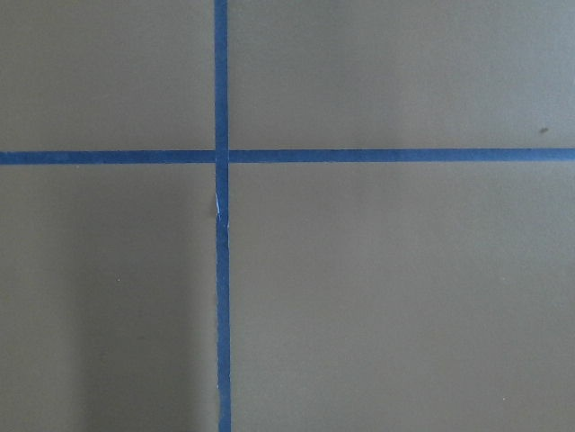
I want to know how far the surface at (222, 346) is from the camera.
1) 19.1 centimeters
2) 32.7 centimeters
2
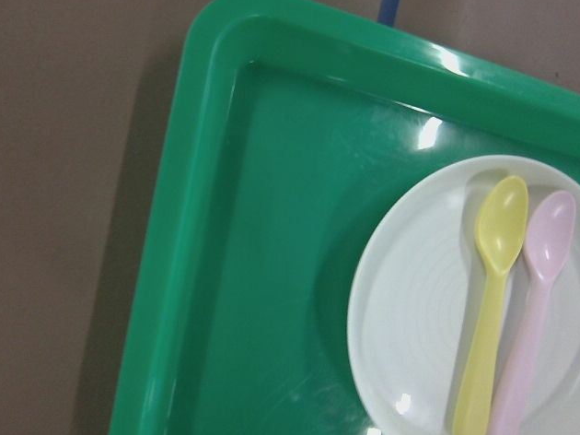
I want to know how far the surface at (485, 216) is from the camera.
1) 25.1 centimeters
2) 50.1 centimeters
1
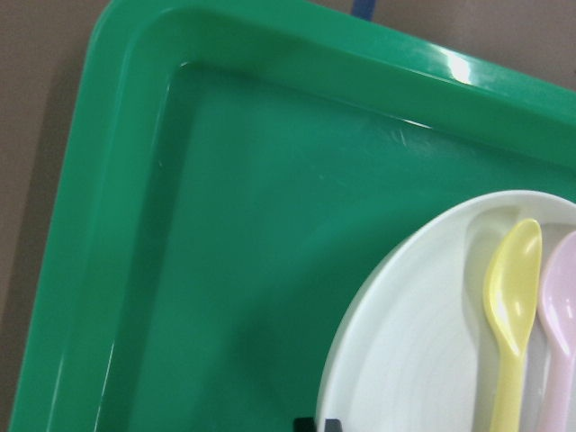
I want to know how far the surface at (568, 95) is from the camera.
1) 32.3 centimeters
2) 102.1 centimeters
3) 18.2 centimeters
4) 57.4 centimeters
3
